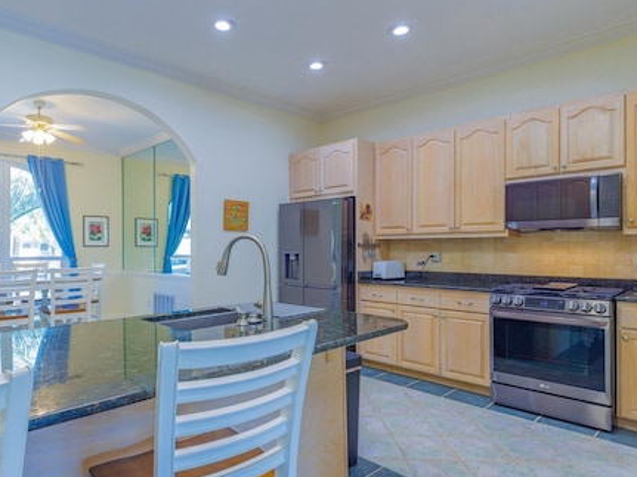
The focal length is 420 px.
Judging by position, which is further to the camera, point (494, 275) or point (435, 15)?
point (494, 275)

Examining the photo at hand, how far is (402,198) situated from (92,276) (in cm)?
332

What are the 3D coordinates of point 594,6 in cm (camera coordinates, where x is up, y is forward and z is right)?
(154, 313, 181)

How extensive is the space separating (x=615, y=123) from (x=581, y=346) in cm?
158

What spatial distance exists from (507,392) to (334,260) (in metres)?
1.79

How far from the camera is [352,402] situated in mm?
2347

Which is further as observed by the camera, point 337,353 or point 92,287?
point 92,287

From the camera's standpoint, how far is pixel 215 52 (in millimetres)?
3455

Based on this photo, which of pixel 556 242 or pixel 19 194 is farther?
pixel 19 194

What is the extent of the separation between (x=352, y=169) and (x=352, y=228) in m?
0.60

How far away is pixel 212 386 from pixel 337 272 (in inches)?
132

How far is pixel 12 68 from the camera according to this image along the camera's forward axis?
276 cm

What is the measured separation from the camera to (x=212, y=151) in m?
4.08

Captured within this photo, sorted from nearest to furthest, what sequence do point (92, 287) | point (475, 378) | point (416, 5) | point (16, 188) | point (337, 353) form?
1. point (337, 353)
2. point (416, 5)
3. point (475, 378)
4. point (92, 287)
5. point (16, 188)

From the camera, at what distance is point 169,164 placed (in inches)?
233

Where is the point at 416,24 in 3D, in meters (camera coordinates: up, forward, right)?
(1.54, 3.22, 0.68)

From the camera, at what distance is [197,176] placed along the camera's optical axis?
155 inches

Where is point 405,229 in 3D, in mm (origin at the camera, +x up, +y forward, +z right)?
(81, 4291, 824)

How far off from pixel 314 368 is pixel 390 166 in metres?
2.96

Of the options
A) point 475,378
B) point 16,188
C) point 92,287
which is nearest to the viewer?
point 475,378

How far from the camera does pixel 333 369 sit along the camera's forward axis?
1947 mm

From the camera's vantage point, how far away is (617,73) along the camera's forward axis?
3559 millimetres

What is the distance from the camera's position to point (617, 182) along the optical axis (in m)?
3.22
